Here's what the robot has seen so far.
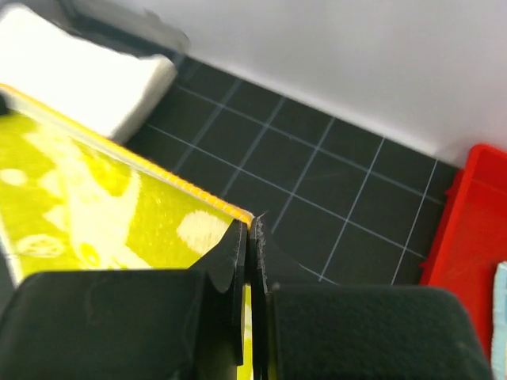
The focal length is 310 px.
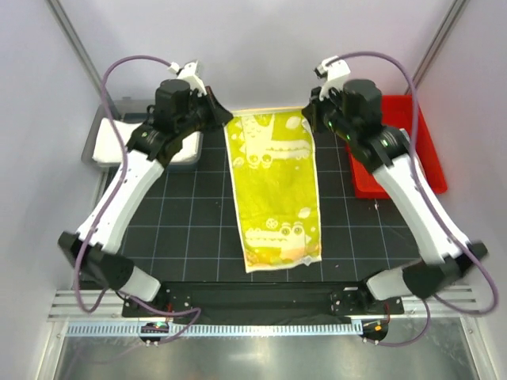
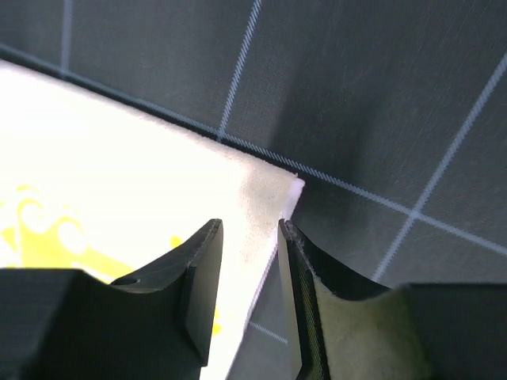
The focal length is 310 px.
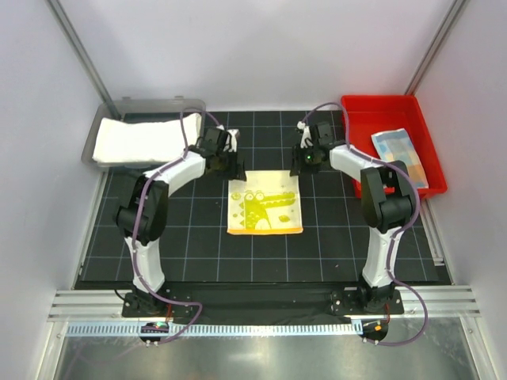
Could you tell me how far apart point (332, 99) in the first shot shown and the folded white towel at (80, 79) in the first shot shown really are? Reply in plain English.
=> Straight line: 504 millimetres.
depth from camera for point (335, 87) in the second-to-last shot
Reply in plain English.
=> Depth: 141 millimetres.
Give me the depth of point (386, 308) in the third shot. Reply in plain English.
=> Close to 39 millimetres.
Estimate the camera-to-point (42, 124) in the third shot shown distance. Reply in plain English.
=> 205 millimetres, roughly.
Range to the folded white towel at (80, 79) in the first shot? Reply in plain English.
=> Roughly 614 millimetres.
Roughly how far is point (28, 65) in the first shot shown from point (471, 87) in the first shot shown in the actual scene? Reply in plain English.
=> It's about 807 millimetres.
